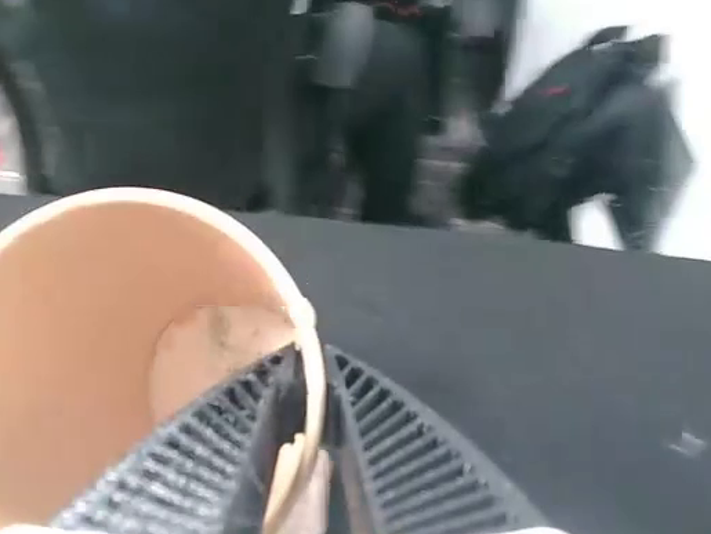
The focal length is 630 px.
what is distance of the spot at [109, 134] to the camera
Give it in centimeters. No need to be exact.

80 cm

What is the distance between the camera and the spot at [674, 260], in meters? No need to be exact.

0.48 m

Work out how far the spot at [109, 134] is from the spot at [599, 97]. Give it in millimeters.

787 mm

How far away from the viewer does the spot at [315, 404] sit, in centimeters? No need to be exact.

12 cm

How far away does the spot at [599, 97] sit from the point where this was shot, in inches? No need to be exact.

42 in

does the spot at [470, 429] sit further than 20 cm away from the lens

yes

